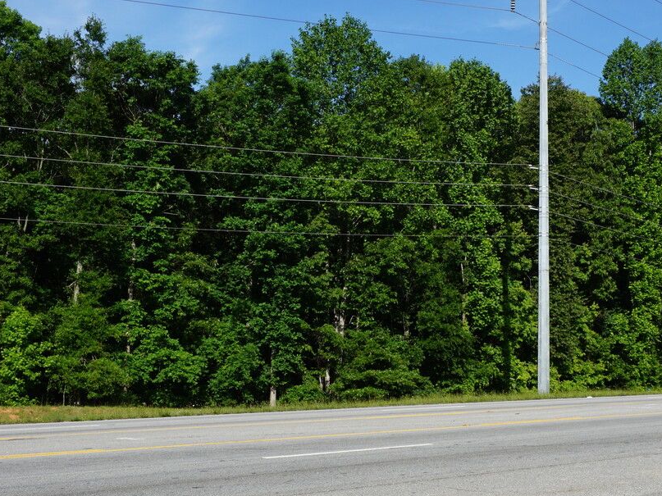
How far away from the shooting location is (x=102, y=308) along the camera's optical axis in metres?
42.6

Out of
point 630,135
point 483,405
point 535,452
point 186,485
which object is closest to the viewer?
point 186,485

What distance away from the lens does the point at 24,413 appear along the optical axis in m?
20.5

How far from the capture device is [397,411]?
70.9ft

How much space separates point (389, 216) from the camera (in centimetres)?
4587

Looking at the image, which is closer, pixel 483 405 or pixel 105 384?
pixel 483 405

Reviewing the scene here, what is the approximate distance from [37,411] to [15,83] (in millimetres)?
30650

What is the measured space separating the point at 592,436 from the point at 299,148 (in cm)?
3251

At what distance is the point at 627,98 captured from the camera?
63.5 meters

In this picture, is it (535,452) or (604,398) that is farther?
(604,398)

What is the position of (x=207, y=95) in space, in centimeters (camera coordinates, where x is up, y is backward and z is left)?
(726, -4752, 582)

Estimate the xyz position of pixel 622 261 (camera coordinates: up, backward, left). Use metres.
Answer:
(-0.79, -54.18, -16.40)

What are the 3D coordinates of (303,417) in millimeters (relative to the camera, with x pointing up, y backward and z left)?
(-3411, -19779, 530)

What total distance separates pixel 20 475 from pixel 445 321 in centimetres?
3460

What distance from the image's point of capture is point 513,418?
19634mm

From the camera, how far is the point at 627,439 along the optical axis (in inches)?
603

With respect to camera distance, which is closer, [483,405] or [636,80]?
[483,405]

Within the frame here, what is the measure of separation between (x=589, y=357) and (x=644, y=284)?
5637 mm

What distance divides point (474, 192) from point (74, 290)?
752 inches

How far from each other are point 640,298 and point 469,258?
1175 cm

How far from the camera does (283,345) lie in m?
42.9

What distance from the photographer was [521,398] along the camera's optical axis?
27.5 meters

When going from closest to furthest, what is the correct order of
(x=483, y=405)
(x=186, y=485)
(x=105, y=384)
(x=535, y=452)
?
1. (x=186, y=485)
2. (x=535, y=452)
3. (x=483, y=405)
4. (x=105, y=384)
